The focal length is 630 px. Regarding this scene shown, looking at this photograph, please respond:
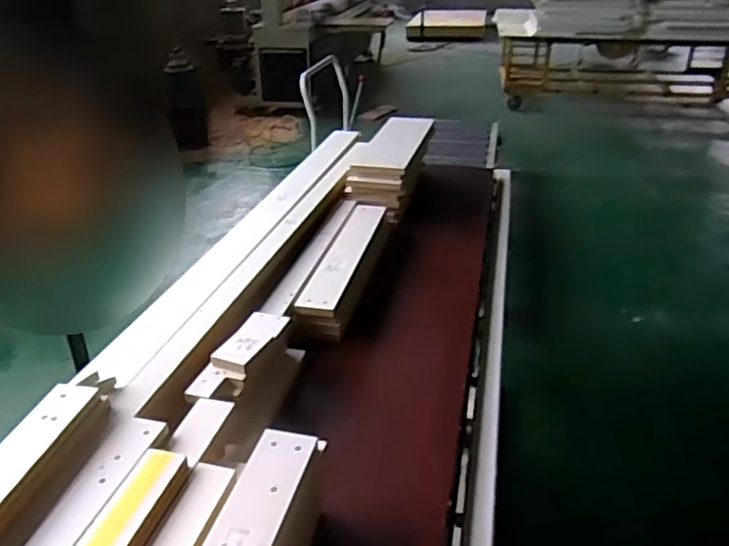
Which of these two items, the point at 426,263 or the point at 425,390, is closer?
the point at 425,390

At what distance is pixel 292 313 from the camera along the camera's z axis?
1183 mm

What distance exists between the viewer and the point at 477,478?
95.6cm

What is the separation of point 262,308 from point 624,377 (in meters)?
1.32

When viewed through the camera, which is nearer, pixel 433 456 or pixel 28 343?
pixel 433 456

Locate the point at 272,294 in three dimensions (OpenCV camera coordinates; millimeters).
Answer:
(-180, 42, 1241)

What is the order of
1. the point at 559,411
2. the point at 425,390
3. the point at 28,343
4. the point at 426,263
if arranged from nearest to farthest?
the point at 425,390 → the point at 426,263 → the point at 559,411 → the point at 28,343

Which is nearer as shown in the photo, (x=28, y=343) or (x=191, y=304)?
(x=191, y=304)

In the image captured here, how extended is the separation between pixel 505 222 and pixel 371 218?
47.3cm

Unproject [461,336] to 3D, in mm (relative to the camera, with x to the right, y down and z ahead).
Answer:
(181, 118, 1187)

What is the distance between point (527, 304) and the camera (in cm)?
284.7

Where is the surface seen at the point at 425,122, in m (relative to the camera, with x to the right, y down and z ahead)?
(0.185, -0.457, 1.935)

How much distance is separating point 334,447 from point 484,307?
587mm

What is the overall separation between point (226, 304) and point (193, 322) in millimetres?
75

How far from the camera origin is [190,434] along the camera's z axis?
0.86m

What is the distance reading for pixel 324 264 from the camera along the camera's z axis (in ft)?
4.38

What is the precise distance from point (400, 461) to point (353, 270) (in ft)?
1.68

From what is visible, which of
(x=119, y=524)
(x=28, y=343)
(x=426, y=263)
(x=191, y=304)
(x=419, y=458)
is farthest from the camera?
(x=28, y=343)

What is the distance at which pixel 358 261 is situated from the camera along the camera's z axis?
1348 millimetres

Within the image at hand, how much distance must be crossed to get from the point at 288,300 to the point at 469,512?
1.682 feet

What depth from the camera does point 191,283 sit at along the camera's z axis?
4.045ft

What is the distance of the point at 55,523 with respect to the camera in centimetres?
70.4

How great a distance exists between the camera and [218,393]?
949 mm
